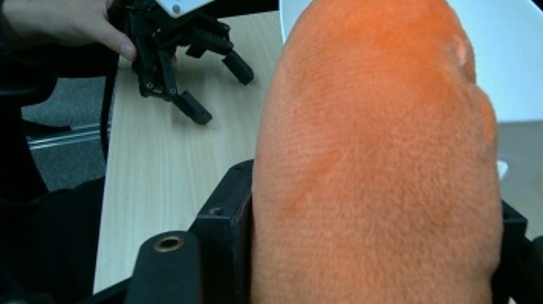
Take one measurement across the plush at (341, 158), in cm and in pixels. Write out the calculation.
Actual size ≈ 5.1 cm
Edge pixels: (255, 156), (494, 163)
Size in the image = √((494 - 255)² + (163 - 156)²) = 239 px
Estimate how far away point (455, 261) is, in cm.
6.0
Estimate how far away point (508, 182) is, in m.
0.222
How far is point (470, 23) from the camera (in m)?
0.335
